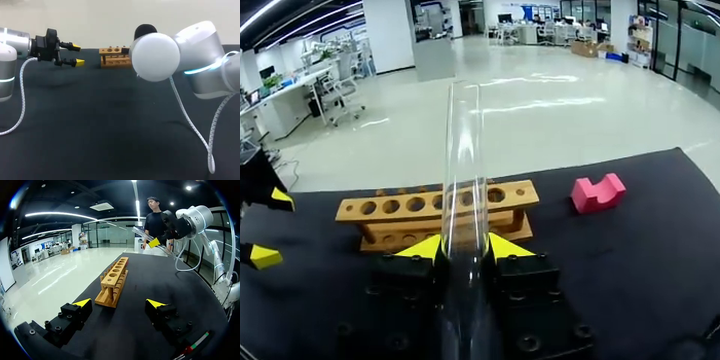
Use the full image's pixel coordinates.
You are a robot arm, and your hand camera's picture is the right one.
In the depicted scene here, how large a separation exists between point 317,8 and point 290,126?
353.9 centimetres

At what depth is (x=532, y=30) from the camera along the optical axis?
16.092 feet

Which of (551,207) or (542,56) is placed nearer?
(551,207)

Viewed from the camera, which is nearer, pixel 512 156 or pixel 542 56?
pixel 512 156

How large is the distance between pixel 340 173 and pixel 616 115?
313.8 centimetres

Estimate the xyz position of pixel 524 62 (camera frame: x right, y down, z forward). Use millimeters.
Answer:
(916, -2344, 3852)

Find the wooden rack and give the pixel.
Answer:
(438, 210)

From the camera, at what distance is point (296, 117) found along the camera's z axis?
2569mm

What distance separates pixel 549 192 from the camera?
1.140 ft

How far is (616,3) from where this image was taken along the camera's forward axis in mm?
3514

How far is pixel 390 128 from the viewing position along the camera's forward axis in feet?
7.33

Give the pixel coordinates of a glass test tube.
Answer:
[462, 165]

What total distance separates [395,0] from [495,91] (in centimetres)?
314.4

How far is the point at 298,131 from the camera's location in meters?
2.47

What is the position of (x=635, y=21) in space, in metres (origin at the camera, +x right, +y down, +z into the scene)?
(4.161, -3.945, 3.381)

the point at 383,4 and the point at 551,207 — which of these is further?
the point at 383,4

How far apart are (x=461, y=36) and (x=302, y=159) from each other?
17.524 feet

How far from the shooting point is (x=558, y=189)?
1.152 ft

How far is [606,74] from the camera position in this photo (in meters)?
3.43
